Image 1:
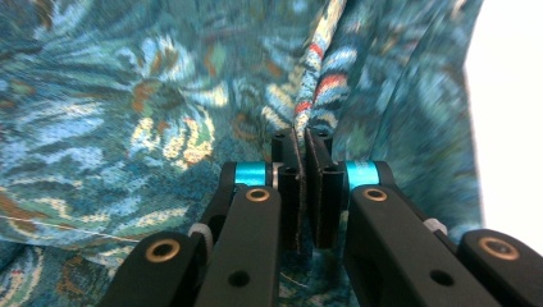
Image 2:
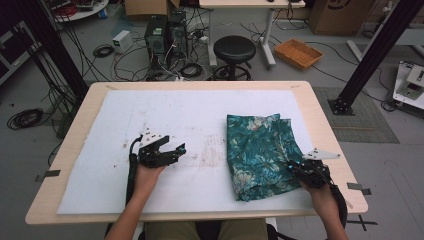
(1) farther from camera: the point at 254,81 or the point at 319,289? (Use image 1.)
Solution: the point at 254,81
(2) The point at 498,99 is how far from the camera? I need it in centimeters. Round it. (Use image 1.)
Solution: about 15cm
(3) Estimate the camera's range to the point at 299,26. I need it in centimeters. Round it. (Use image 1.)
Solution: about 16cm
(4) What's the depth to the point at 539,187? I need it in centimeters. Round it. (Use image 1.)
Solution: about 12cm
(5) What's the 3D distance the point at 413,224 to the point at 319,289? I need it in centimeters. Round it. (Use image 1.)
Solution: about 4cm
